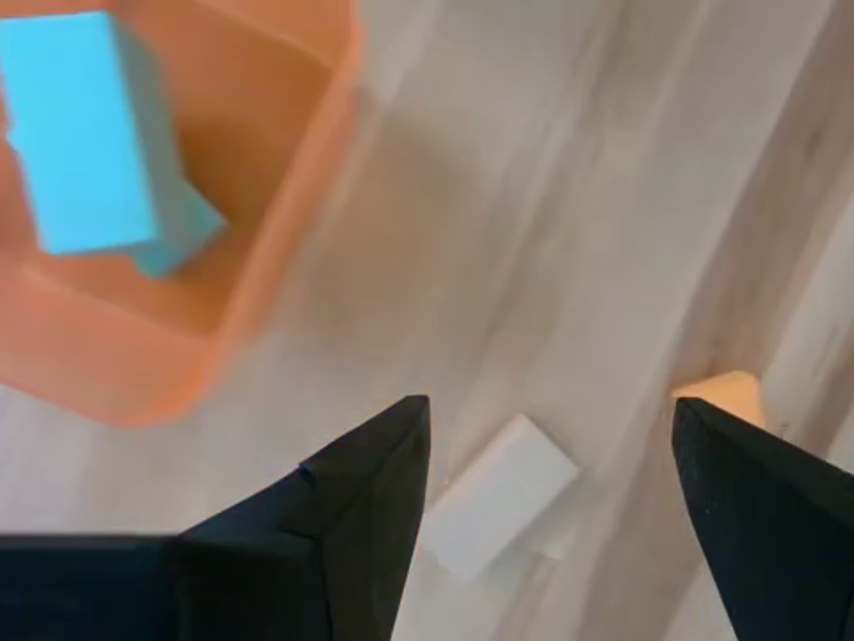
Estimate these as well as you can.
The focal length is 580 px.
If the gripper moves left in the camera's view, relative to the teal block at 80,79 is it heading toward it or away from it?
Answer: toward it
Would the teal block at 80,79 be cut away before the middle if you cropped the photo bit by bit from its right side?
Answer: no
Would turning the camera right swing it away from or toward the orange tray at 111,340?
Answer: away from
